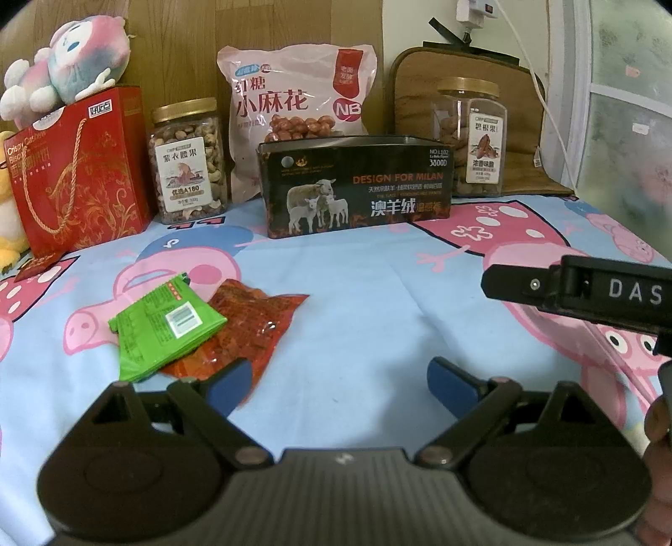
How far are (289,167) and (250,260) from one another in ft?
0.284

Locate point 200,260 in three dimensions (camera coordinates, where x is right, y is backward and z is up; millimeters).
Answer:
(-126, -255, 25)

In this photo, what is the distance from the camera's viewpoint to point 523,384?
0.144 metres

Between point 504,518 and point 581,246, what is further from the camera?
point 581,246

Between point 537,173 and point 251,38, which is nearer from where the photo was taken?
point 251,38

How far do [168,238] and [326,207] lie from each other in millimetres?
177

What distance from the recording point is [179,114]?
284mm

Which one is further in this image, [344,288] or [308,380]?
[344,288]

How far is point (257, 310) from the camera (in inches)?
7.15

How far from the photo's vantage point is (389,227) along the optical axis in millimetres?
303

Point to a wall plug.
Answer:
(476,10)

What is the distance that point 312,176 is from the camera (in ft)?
0.864

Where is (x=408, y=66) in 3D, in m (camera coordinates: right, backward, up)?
(0.103, -0.402, 0.355)

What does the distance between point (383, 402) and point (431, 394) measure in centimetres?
2.4

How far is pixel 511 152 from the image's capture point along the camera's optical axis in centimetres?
51.8

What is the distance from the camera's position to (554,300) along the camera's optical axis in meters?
0.100

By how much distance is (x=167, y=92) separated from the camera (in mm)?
337

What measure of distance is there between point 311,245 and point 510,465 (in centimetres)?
24.1
